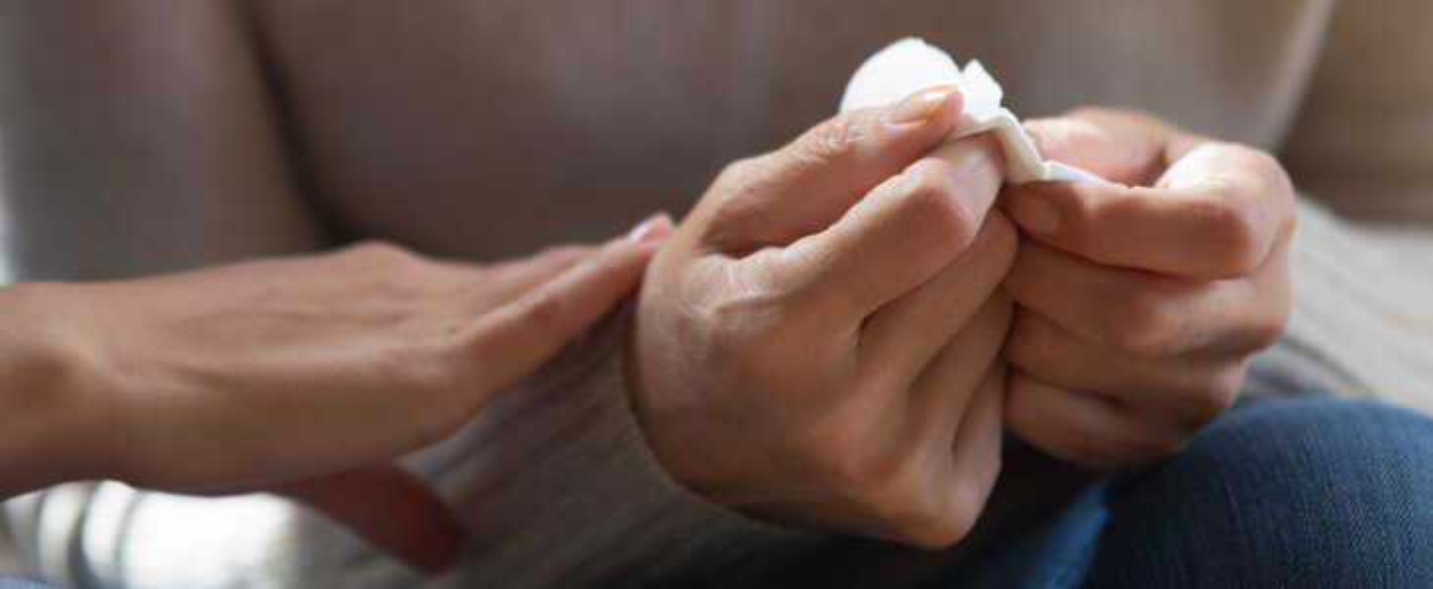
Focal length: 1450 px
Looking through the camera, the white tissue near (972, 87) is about 37.9 cm away.
